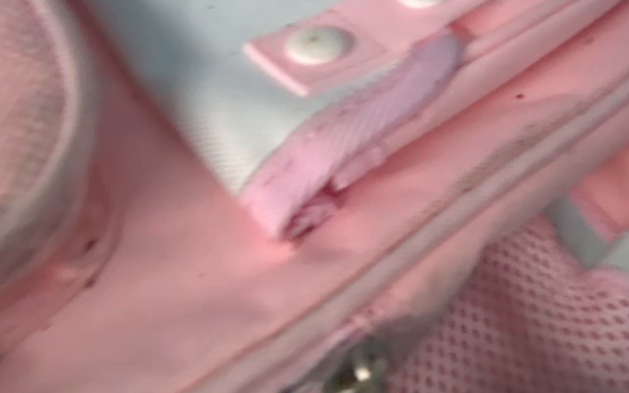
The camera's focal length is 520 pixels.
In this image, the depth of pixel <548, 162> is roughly 11.0 cm.
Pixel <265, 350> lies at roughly 9.2 cm from the camera.
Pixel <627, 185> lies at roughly 12.0 cm from the camera.
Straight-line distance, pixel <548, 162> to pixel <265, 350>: 7.0 cm.
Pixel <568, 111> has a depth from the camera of 11.4 cm.
